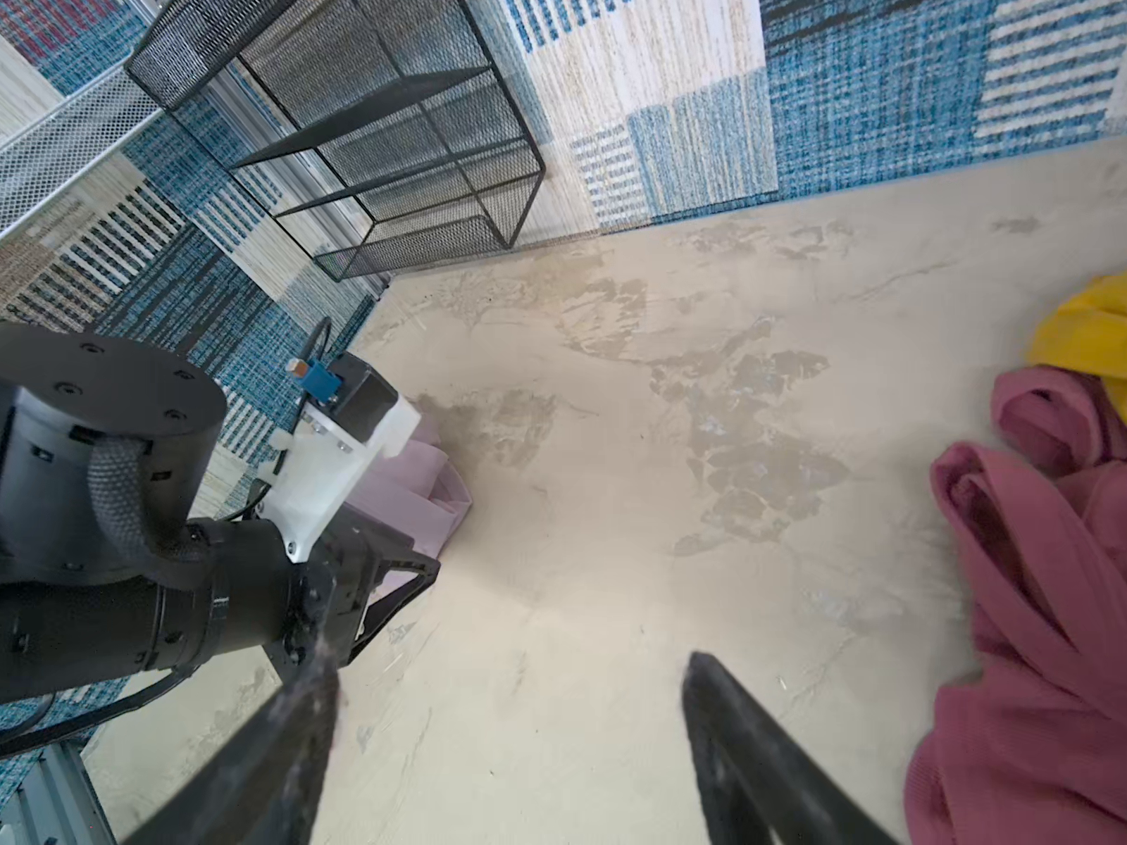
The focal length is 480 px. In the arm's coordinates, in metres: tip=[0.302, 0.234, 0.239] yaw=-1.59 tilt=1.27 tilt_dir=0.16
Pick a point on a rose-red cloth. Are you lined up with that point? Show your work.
Rose-red cloth: pixel (1054, 755)
Going straight down, the gripper lands at: (722, 810)
Gap right in the picture ≈ 0.132 m
Gap up in the picture ≈ 0.008 m
Picture right, in the arm's axes = (cos(yaw), sin(yaw)) = (cos(-1.59), sin(-1.59)) = (-0.019, -1.000)
Picture up, in the arm's axes = (-sin(yaw), cos(yaw)) = (1.000, -0.019)
Move = gap right · picture right + gap up · picture up = 0.132 · (-0.019, -1.000) + 0.008 · (1.000, -0.019) = (0.005, -0.132) m
Target = tip + move = (0.302, 0.234) + (0.005, -0.132) = (0.307, 0.102) m
Length of the move = √(0.005² + (-0.132)²) = 0.132 m
Lined up (within 0.02 m)? 0.132 ≥ 0.02, so no
